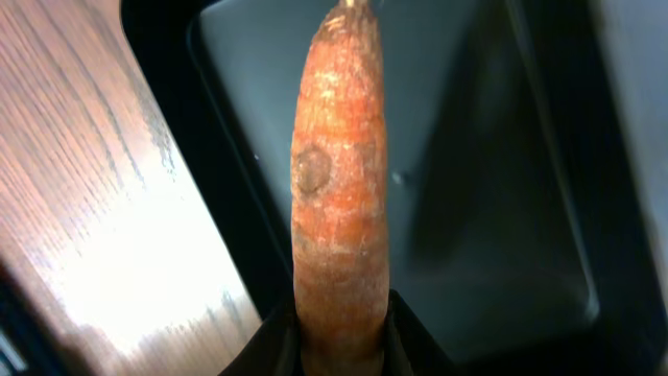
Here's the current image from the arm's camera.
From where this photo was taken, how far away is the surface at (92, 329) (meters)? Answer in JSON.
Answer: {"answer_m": 0.230}
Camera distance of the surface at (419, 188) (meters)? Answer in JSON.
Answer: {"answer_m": 0.195}
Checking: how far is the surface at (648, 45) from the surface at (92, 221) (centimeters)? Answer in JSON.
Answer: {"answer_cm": 32.8}
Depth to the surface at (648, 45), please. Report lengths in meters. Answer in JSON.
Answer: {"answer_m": 0.167}
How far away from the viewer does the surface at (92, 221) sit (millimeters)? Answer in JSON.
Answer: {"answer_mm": 214}
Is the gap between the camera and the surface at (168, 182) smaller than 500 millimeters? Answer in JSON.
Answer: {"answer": true}
